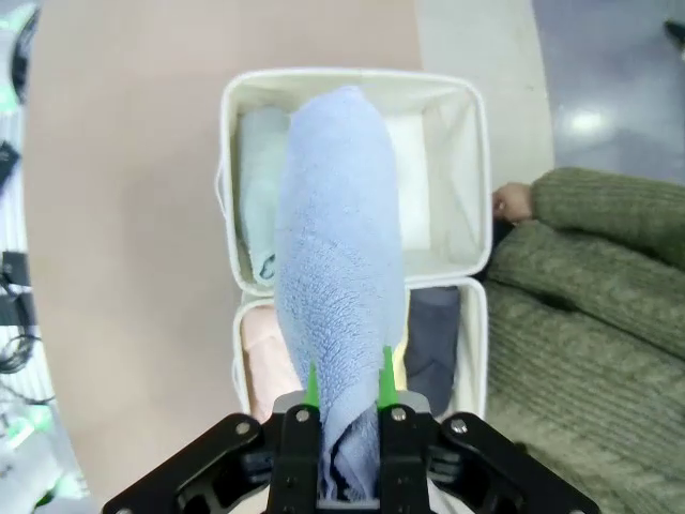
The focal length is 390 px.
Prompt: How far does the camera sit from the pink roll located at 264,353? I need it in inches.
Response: about 16.1 inches

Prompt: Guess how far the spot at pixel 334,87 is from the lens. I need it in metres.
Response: about 0.398 metres

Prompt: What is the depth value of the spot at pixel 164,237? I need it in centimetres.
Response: about 47.1 centimetres

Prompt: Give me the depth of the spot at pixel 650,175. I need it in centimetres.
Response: about 180.2 centimetres

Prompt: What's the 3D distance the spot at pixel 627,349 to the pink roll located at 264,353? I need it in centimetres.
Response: about 41.0 centimetres

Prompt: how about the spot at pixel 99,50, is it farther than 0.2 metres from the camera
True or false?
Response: true

